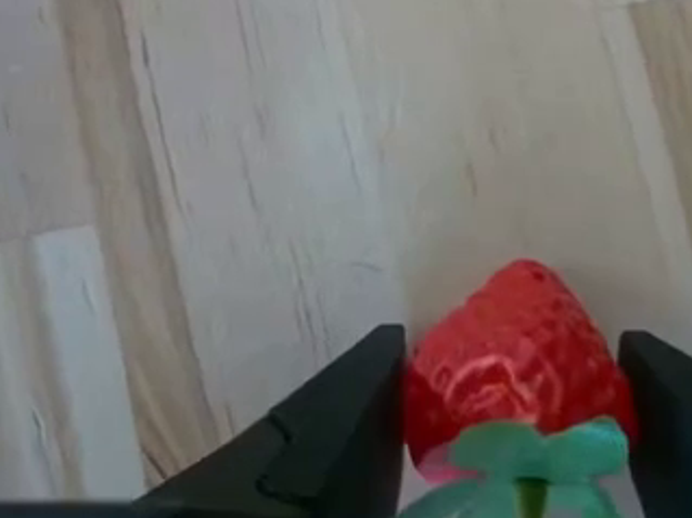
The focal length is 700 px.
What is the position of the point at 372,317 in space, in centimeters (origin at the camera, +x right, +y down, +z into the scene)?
(0.4, 0.9, 11.3)

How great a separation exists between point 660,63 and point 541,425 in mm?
70

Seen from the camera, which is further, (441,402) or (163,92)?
(163,92)

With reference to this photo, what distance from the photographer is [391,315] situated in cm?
11.3

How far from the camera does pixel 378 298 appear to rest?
0.11m

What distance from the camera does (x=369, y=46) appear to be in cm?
11.8

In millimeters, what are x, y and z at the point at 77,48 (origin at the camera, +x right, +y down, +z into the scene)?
(-42, -34, 119)

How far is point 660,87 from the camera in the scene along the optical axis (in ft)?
0.38

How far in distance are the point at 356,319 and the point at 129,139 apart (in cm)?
4.6

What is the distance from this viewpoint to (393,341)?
0.10 m

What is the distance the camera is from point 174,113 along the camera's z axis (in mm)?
117

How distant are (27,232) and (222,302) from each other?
0.103ft

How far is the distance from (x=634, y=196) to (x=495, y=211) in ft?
0.08

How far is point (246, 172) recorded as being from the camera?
4.57 inches

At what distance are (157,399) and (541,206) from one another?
0.07m

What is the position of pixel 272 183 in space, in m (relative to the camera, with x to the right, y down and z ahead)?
(-0.011, -0.012, 0.116)

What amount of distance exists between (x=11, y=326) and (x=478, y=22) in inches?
3.50

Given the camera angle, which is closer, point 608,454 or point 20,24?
point 608,454

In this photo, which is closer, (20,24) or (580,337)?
(580,337)

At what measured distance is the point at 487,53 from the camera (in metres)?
0.12

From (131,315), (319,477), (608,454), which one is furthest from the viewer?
(131,315)

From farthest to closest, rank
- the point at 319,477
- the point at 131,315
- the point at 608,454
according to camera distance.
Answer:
the point at 131,315 > the point at 608,454 > the point at 319,477

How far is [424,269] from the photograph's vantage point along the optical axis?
11.4 cm
